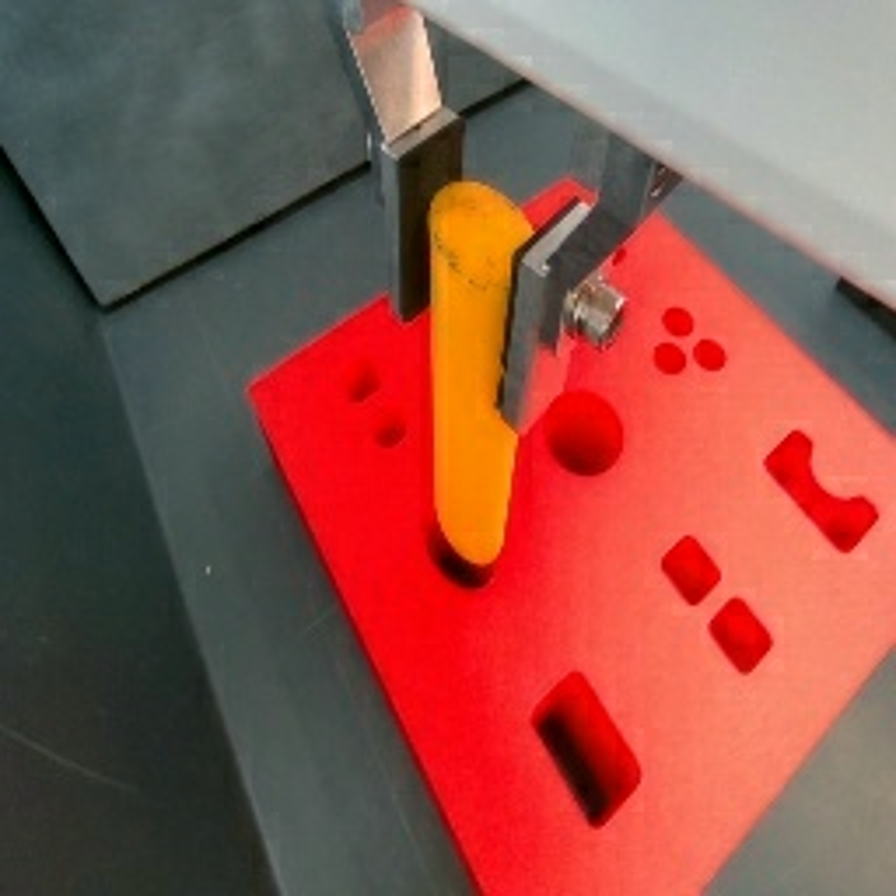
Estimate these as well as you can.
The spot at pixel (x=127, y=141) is 5 cm above the table.
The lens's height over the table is 25 cm.
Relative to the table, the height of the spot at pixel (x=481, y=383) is 14 cm.
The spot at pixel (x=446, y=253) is 17 cm above the table.
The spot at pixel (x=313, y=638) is 0 cm above the table.
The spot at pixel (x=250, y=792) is 0 cm above the table.
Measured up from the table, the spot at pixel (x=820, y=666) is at 5 cm.
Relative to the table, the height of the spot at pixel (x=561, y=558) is 5 cm.
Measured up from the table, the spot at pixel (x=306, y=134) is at 3 cm.
